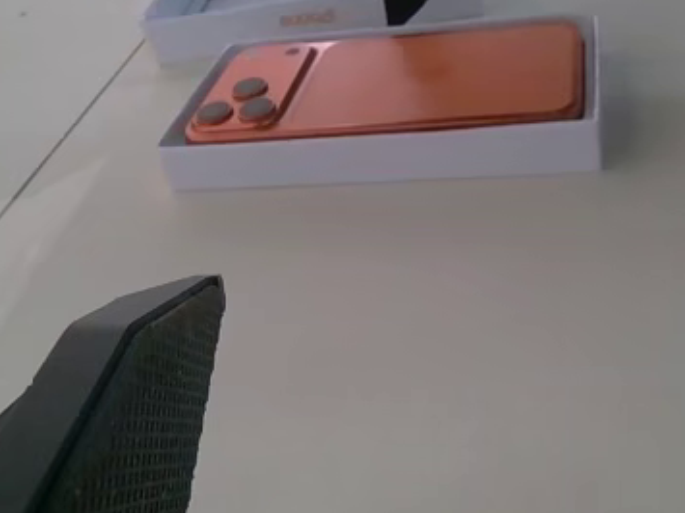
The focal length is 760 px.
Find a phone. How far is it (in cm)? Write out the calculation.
Position in the image: (483, 76)
Opposite edges: (200, 99), (583, 68)
Size in pixels = √((583 − 200)² + (99 − 68)²) = 384 px
True size ≈ 15.7 cm
Depth = focal length × true size ÷ size in pixels = 760 × 15.7 ÷ 384 = 31.1 cm
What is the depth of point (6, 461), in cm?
6.0
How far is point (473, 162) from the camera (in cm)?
27.9
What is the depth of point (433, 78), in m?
0.299
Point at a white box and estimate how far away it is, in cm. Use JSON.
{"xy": [568, 145], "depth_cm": 26.7}
